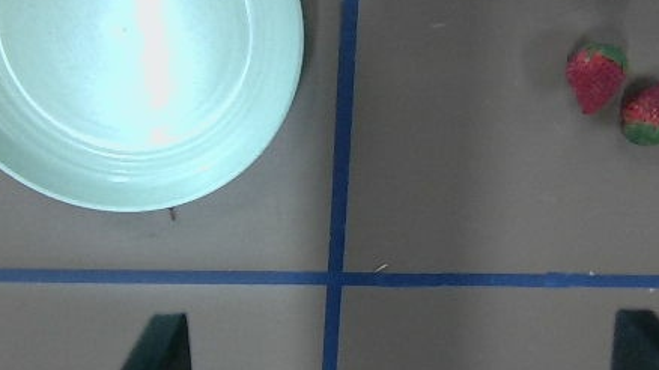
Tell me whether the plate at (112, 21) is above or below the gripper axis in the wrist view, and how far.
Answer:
Up by 0.063 m.
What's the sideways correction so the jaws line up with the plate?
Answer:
Left by 0.145 m.
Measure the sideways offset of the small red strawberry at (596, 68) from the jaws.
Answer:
Right by 0.118 m.
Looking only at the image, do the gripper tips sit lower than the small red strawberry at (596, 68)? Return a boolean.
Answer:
True.
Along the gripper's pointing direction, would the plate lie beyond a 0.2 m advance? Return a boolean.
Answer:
True
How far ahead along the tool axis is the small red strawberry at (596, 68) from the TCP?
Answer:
0.239 m.
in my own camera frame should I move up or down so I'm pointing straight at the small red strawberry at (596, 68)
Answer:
Up.
